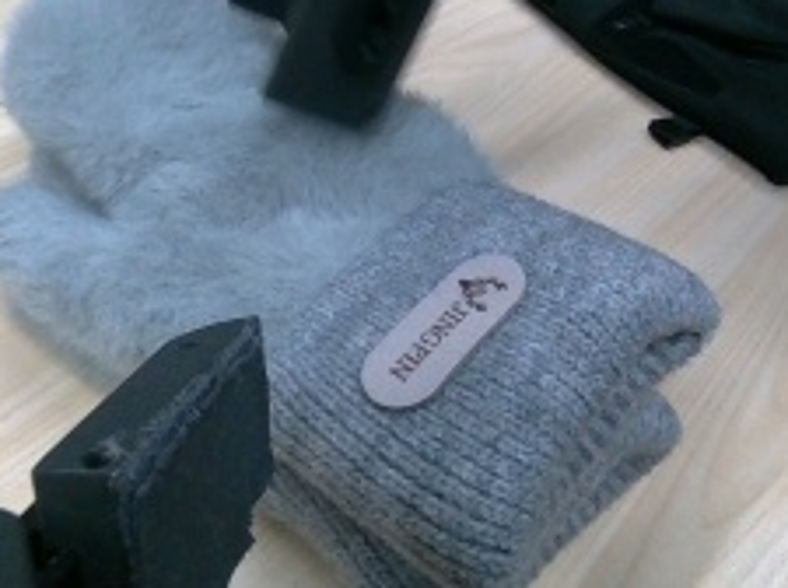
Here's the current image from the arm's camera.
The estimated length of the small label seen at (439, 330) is 38 millimeters.
